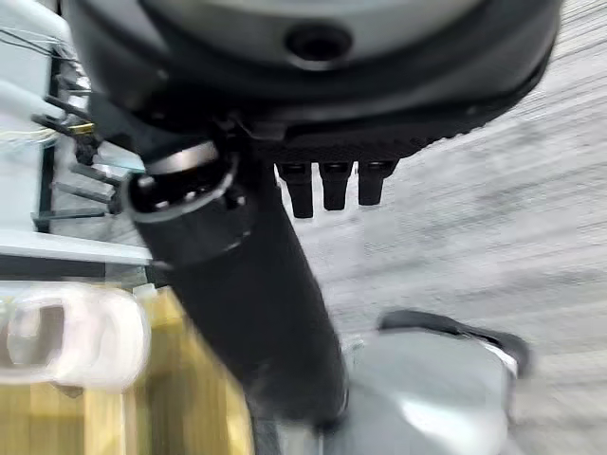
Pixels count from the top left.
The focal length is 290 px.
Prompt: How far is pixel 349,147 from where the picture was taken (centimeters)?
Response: Around 6.8 centimeters.

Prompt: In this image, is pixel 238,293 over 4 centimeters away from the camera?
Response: Yes.

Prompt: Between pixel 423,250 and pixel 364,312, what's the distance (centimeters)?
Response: Around 17.8 centimeters.

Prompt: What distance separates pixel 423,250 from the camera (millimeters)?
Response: Around 578 millimeters.

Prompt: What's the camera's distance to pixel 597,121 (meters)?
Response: Around 0.484 meters.

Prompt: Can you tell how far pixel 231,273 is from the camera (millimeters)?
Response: Around 65 millimeters.

